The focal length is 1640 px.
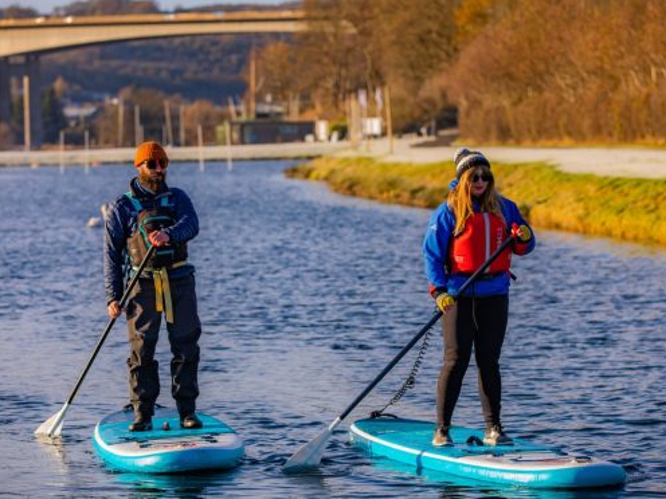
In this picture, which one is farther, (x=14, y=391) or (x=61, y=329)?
(x=61, y=329)

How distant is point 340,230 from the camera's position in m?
47.4

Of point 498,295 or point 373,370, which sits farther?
point 373,370

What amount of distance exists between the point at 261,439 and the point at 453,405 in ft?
8.66

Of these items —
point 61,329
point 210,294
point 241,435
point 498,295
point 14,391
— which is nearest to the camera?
point 498,295

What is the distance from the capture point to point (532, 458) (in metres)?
12.9

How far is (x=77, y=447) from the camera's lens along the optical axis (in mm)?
14992

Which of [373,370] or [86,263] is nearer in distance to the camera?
[373,370]

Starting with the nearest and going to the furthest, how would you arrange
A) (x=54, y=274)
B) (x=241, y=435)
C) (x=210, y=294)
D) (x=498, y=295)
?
1. (x=498, y=295)
2. (x=241, y=435)
3. (x=210, y=294)
4. (x=54, y=274)

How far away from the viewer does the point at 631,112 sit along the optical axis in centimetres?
6514

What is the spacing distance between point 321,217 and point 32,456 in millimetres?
39457

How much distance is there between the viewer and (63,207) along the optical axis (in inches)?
2768

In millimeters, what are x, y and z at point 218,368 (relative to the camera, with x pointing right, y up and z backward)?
(-1391, -1440, -19874)

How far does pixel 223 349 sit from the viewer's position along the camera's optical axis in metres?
21.7

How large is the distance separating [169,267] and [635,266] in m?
19.5

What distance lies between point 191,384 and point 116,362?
6.70 m

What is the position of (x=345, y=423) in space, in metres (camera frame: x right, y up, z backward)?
(0.13, -1.73, -16.34)

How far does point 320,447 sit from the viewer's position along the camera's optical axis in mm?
13783

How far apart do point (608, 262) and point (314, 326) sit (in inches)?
427

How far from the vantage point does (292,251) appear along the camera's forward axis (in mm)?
40106

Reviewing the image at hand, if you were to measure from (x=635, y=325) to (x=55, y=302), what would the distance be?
1053 centimetres

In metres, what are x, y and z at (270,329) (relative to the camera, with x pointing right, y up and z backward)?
(-0.91, -1.16, -23.85)

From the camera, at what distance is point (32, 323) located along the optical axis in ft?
82.1
